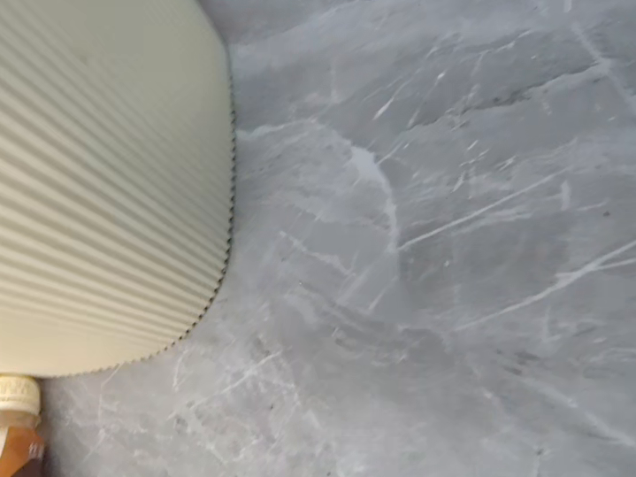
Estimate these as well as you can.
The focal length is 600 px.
[request] What's the camera's distance to pixel [269, 56] in millimetres?
[reply] 319 millimeters
[request] Range to pixel [622, 105] in millimetres?
[reply] 247 millimeters
[request] which one is more distant pixel [508, 442] or pixel [412, 62]
[reply] pixel [412, 62]
[request] Pixel [95, 138] — depth in millimetres?
[reply] 194 millimeters
[request] Does pixel [259, 265] sit beyond the 220 millimeters mark from the camera? Yes or no?
[reply] yes
[request] What's the z-distance of pixel [405, 438] from the camera in millimetres?
[reply] 237 millimeters
